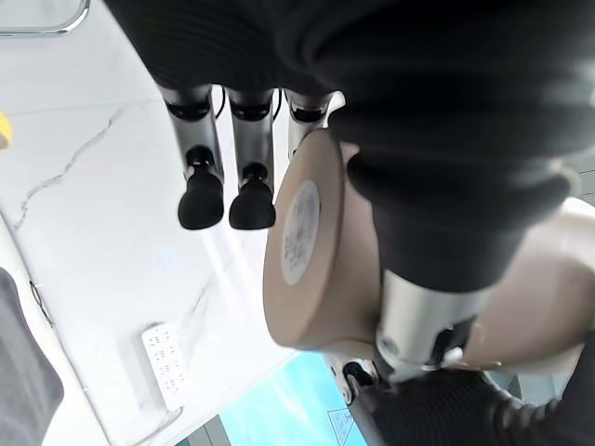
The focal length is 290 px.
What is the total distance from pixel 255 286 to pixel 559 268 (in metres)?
0.834

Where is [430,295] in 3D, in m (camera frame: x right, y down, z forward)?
(0.032, 0.014, 0.071)

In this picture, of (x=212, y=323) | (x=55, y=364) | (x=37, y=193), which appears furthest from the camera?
(x=212, y=323)

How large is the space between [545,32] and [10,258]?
0.778 metres

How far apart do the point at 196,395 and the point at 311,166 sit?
0.853m

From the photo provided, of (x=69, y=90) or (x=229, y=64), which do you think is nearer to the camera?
(x=229, y=64)

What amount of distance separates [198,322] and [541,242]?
815 millimetres

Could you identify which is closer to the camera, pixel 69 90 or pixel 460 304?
pixel 460 304

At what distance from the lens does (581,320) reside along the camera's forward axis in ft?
0.349

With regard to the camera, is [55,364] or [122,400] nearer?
[55,364]

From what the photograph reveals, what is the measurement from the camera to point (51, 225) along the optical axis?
2.086 feet

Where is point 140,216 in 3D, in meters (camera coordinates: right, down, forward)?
(-0.407, -0.059, 0.734)

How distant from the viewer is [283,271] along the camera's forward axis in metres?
0.121

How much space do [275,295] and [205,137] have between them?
2.90 inches

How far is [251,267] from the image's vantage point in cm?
89.1

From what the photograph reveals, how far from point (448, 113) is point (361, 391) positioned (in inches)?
6.06

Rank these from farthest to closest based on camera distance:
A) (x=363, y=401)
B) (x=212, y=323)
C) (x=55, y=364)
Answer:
(x=212, y=323) > (x=55, y=364) > (x=363, y=401)

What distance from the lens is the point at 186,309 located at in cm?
77.8

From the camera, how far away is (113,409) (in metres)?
0.671

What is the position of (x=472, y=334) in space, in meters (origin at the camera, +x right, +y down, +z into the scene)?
(0.065, 0.036, 0.107)

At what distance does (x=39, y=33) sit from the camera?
64.2 cm

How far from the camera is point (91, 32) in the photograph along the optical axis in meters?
0.703

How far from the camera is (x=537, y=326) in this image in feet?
0.350
